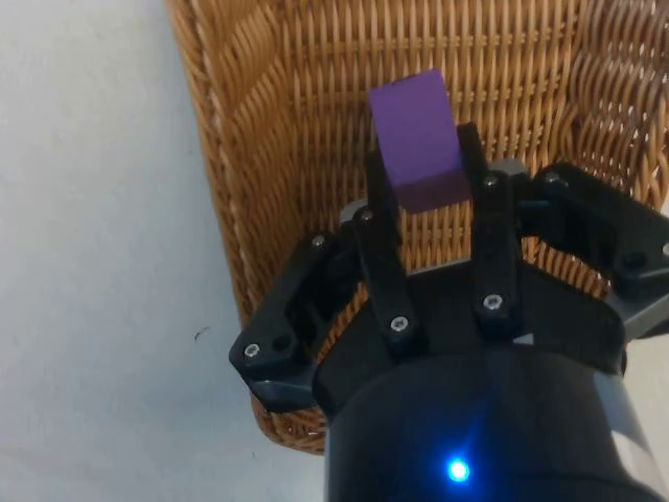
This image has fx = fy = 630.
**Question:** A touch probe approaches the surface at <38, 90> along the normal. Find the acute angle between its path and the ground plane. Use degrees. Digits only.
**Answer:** 90

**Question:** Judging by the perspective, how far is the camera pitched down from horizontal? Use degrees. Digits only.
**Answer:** 54

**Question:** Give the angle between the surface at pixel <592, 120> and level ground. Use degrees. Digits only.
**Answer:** 63

